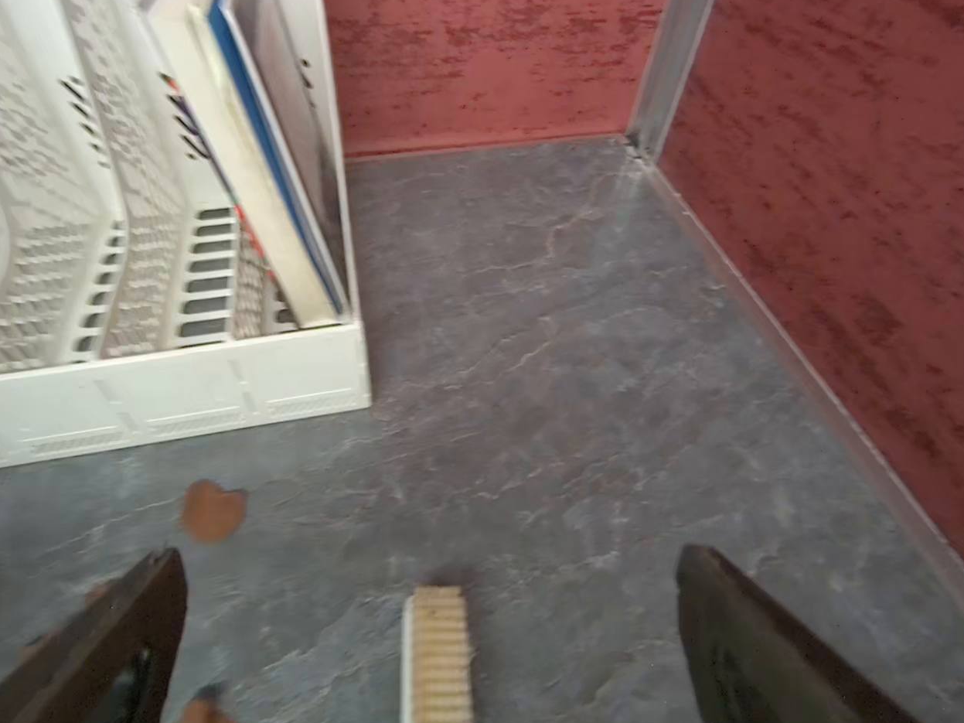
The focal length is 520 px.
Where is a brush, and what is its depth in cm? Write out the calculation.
Location: (436, 666)
Opposite edges: (400, 671), (470, 671)
Size in the image = 470 - 400 = 70 px
Real size: about 3.6 cm
Depth = focal length * real size / size in the image = 520 * 3.6 / 70 = 26.7 cm
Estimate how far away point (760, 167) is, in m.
0.514
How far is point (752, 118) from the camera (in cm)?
51.6
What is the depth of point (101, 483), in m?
0.362
